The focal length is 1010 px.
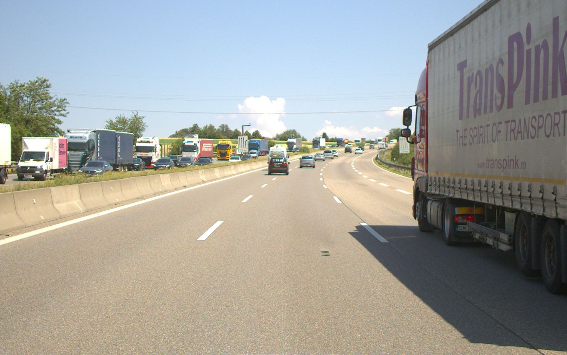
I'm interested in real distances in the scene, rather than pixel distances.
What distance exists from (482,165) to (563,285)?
184 inches

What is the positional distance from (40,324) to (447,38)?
1218cm

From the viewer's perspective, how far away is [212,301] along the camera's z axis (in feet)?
36.8

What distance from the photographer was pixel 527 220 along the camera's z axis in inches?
610

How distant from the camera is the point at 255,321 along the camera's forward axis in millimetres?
9739

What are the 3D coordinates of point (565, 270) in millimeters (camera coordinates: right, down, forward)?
(3268, 1104, 11640)

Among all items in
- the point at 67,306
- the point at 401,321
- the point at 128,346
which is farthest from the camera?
the point at 67,306

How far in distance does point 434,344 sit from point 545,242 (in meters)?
4.43

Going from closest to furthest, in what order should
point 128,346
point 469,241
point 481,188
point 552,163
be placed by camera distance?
point 128,346 < point 552,163 < point 481,188 < point 469,241

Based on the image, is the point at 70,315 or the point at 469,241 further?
the point at 469,241

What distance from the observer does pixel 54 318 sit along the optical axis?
9893mm

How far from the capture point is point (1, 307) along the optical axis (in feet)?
34.4

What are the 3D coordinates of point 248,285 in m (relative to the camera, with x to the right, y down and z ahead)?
(-0.42, 1.39, 12.72)

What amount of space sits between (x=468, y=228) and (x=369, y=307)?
780 centimetres

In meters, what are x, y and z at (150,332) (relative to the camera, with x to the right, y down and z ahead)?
(-1.17, 1.41, 9.05)

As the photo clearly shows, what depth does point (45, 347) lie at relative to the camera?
846 cm

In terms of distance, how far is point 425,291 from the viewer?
1212 cm

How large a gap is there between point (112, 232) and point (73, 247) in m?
3.63

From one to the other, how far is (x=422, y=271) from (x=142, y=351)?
691cm

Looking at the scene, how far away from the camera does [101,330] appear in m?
9.14

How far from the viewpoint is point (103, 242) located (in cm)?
1875

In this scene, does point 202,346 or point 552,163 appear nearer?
point 202,346
